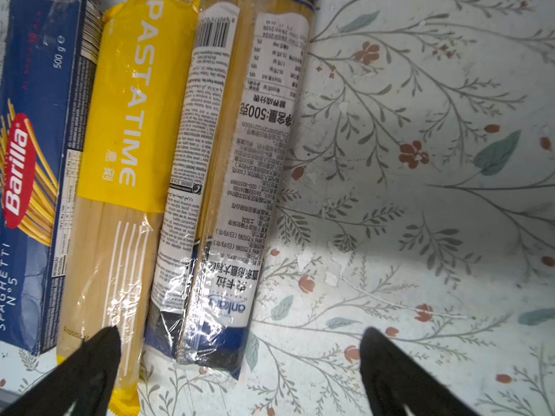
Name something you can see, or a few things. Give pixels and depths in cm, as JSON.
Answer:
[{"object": "yellow bag", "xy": [129, 121], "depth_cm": 16.5}, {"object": "navy-ended bag", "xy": [235, 159], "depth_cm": 16.8}]

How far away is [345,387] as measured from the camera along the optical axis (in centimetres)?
19.6

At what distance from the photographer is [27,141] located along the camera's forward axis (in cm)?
15.6

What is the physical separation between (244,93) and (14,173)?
0.609ft

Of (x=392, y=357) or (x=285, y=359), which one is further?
(x=285, y=359)

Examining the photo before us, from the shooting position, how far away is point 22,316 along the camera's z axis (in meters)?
0.17

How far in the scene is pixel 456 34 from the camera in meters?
0.18

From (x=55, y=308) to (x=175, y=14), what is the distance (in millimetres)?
237

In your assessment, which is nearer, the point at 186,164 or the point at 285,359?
the point at 186,164

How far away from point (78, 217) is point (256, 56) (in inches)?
6.99

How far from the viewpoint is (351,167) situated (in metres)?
0.19

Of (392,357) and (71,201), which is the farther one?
(71,201)

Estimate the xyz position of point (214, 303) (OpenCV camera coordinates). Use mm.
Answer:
(-47, 64, 173)

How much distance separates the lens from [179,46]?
16.8 cm

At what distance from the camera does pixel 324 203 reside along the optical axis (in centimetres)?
19.2

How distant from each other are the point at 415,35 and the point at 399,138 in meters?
0.07

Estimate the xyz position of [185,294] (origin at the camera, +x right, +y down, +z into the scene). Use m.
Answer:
(-0.067, 0.058, 0.170)

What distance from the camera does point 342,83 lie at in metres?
0.19
